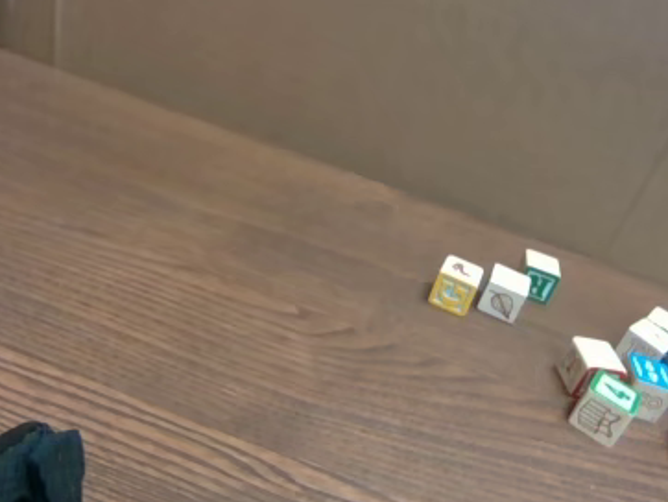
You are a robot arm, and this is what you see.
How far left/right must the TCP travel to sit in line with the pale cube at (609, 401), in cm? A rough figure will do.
Right by 16 cm

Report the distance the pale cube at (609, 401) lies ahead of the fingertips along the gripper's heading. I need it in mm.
219 mm

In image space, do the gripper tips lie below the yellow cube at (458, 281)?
Yes

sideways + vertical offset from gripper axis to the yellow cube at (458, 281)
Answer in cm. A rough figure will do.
Right by 8 cm; down by 15 cm

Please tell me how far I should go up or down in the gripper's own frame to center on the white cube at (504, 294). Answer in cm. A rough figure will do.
Down by 16 cm

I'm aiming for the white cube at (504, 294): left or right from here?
Right

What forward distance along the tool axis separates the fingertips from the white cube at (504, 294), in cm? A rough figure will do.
33 cm

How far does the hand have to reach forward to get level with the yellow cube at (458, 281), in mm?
321 mm

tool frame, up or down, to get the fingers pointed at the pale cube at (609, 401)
Down

